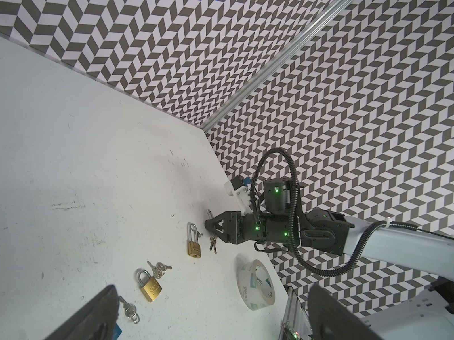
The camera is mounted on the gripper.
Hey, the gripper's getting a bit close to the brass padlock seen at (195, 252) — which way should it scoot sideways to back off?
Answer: right
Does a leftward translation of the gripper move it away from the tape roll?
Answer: yes
